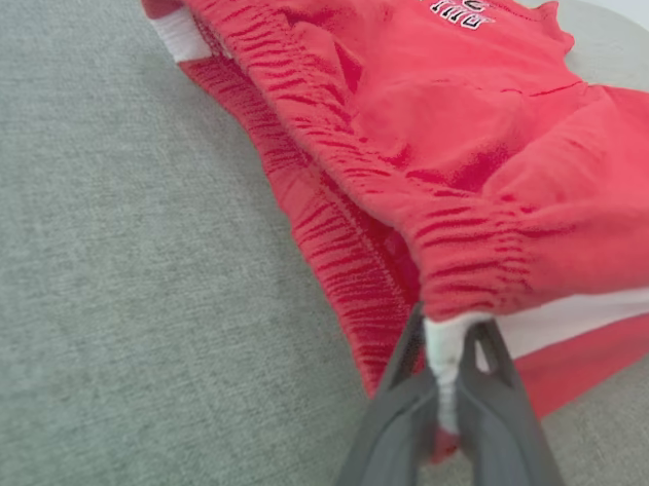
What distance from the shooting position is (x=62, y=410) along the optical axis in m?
0.121

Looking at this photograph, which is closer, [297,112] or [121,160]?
[297,112]

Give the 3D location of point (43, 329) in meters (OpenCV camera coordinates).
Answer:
(-0.066, 0.021, 0.133)

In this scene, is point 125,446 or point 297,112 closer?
point 125,446

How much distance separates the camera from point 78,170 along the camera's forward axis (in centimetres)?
16.9

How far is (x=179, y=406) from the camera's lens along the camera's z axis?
0.415ft

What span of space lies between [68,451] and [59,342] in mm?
27

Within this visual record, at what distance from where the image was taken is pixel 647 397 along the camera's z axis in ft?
0.515

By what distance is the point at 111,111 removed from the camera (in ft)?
0.631

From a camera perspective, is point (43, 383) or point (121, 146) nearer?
point (43, 383)

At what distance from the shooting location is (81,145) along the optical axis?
6.99 inches

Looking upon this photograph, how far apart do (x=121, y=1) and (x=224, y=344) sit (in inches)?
7.34

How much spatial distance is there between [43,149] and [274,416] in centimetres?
10.9

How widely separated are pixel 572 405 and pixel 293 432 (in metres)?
0.092

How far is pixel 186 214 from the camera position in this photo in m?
0.166

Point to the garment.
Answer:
(505,162)

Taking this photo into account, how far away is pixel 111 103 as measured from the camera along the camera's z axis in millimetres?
195

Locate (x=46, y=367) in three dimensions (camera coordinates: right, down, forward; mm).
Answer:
(-63, 29, 127)
